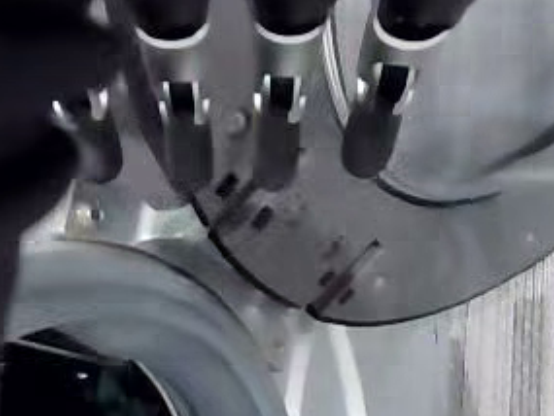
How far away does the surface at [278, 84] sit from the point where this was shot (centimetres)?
Approximately 16.8 cm
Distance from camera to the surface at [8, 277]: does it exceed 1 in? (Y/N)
Y
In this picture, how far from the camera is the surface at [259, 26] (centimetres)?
Approximately 14.8 cm
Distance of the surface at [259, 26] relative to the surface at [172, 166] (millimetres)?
Approximately 80 mm
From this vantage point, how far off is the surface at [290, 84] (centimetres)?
Approximately 16.8 cm
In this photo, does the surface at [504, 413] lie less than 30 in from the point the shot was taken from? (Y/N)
Y
